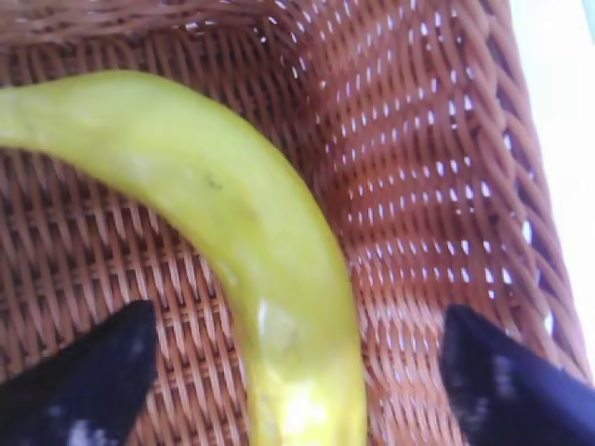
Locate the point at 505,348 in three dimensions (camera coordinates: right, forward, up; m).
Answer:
(0.041, 0.096, -0.027)

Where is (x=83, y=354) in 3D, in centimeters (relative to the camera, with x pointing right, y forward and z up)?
(-4.0, 9.0, -2.6)

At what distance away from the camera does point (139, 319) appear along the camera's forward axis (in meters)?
0.108

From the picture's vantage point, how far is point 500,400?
93 mm

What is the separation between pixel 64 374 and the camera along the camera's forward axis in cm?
8.2

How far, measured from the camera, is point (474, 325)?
0.106 meters

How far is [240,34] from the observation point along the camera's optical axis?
18.6 centimetres

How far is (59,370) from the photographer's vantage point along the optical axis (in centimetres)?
8.4

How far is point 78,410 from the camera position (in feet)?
0.269

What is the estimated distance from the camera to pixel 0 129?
0.416 ft

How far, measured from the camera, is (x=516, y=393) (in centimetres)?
8.7
